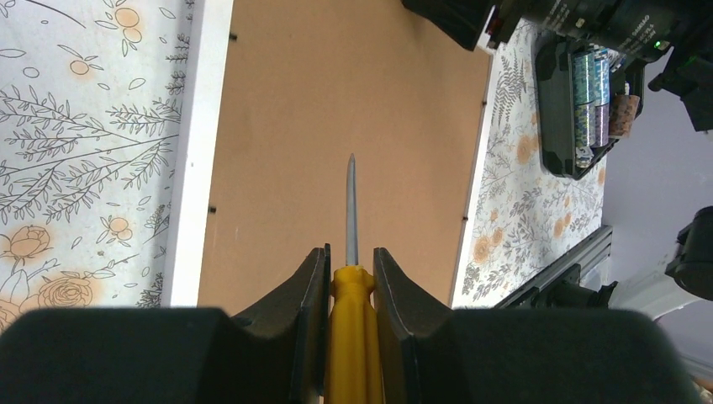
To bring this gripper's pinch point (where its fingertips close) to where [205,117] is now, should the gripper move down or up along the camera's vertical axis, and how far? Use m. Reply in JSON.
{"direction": "up", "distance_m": 0.078}

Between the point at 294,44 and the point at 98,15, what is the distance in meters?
0.122

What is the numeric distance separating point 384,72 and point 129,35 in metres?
0.200

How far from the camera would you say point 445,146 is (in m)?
0.406

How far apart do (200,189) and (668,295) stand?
58.1 cm

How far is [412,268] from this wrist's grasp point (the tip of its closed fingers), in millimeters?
267

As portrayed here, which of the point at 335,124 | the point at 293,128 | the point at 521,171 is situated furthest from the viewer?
the point at 521,171

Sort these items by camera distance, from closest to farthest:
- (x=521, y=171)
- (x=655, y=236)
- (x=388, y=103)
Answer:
1. (x=388, y=103)
2. (x=521, y=171)
3. (x=655, y=236)

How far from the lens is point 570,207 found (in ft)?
2.326

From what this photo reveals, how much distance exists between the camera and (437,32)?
368 mm

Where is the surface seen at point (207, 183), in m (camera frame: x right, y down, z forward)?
(-0.104, -0.016, 0.249)

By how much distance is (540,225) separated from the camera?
0.635 m

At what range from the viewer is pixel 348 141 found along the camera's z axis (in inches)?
12.63

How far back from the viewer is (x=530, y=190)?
593 millimetres

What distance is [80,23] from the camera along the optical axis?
0.209 meters

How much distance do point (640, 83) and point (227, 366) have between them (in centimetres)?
91.5

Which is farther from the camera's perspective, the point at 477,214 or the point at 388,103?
the point at 477,214

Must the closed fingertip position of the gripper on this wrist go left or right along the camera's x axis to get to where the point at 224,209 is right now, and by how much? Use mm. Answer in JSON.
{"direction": "left", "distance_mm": 93}

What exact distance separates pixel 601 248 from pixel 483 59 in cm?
67.6

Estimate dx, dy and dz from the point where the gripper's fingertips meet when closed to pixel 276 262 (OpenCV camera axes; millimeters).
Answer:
(-64, 27, 142)

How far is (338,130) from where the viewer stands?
0.311m

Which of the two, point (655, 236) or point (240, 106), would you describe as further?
point (655, 236)

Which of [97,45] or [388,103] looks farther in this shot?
[388,103]

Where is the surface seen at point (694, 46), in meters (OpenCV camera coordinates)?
(0.233, -0.110, 0.249)

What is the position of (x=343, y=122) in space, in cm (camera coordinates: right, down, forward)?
(-1.3, -7.2, 31.4)

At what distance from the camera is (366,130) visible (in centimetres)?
33.2

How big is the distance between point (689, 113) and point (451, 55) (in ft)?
0.695
